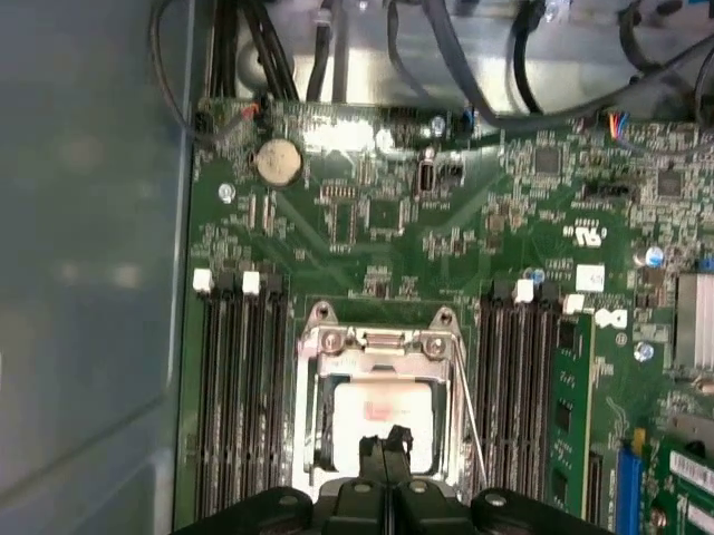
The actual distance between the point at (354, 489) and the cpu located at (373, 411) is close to 87 millimetres.
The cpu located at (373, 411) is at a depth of 193 millimetres.
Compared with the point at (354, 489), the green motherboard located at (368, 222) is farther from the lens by 97 millimetres.
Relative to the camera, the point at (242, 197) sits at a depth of 203 millimetres.
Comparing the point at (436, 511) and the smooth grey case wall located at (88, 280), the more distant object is the smooth grey case wall located at (88, 280).
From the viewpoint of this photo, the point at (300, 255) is 203 millimetres away.
